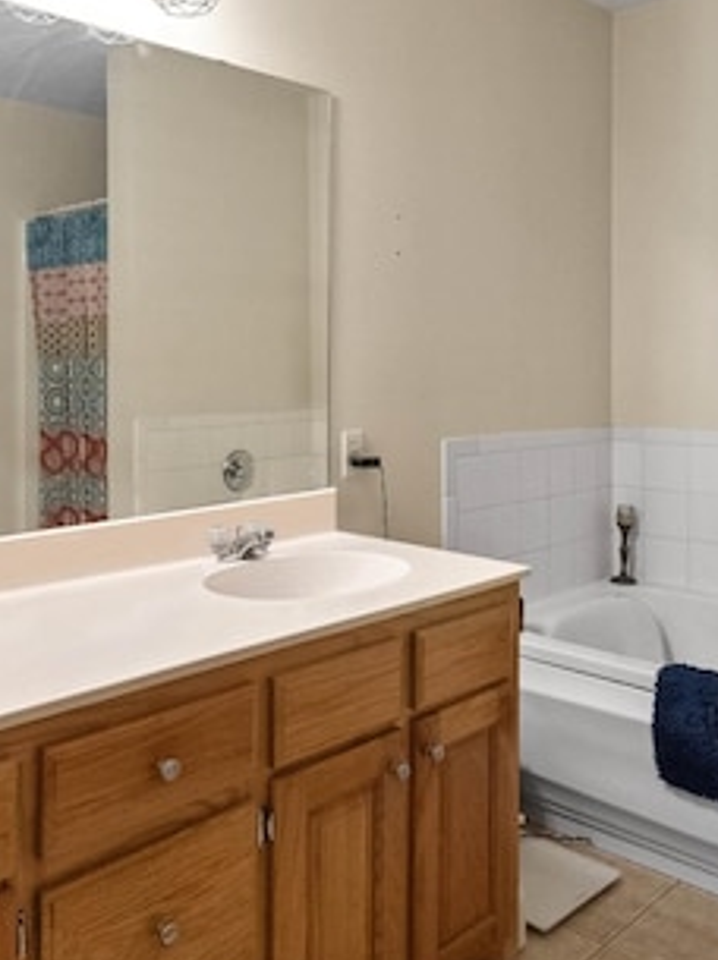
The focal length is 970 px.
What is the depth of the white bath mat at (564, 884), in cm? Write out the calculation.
Edges: (520, 875), (621, 875)
Physical span ≈ 24.3 cm
Span in the image = 621 − 520 = 101 px
Depth = focal length × physical span ÷ span in the image = 970 × 24.3 ÷ 101 = 233.4 cm
